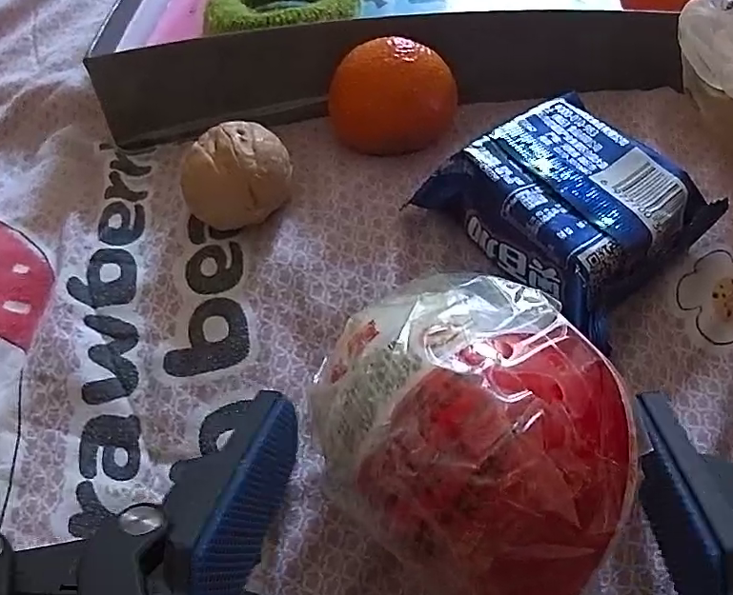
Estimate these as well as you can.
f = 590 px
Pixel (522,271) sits 14 cm from the camera.
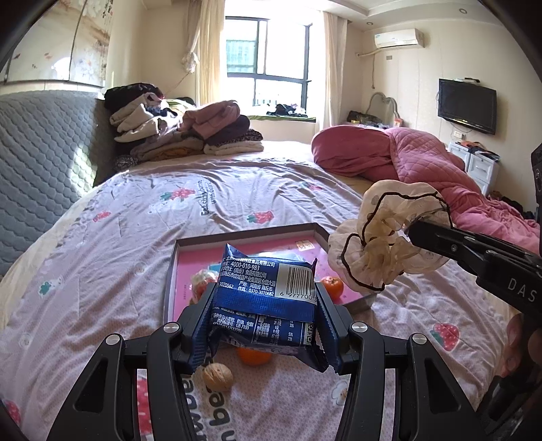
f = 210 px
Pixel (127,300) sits 27 cm from the camera.
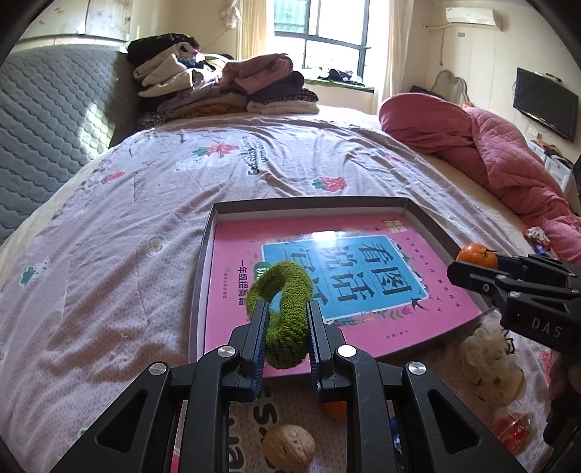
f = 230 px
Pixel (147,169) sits 43 cm from the camera.
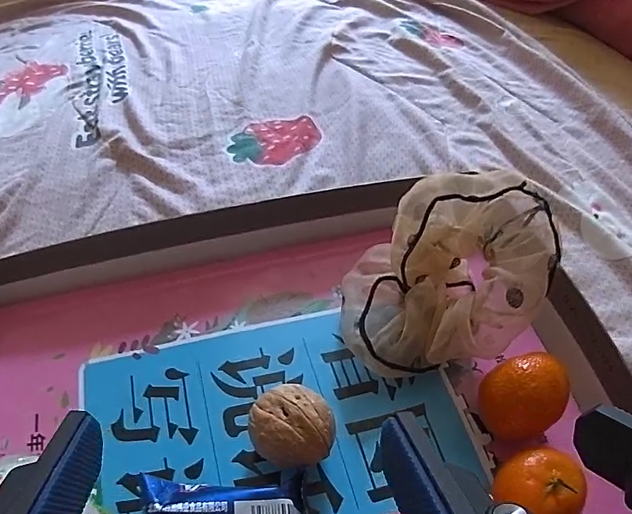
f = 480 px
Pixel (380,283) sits 22 cm from the camera.
